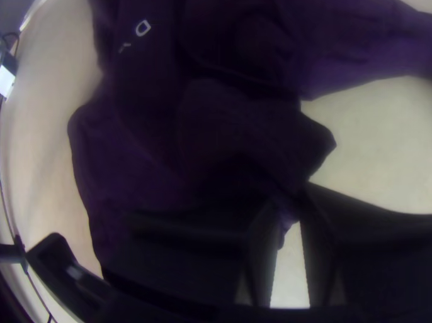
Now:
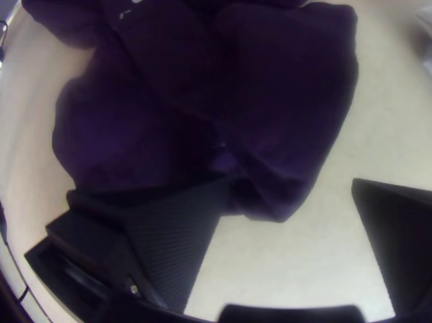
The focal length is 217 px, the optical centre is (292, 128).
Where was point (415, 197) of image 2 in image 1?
on the gripper
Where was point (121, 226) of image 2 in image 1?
on the gripper
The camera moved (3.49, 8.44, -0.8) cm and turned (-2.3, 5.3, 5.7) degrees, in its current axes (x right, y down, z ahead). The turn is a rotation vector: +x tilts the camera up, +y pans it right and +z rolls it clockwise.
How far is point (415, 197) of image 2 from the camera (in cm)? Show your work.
In image 1: it moves with the camera, so can't triangulate
Depth ≈ 6.2 cm
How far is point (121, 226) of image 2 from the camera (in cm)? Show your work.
In image 1: it moves with the camera, so can't triangulate
Depth ≈ 3.6 cm
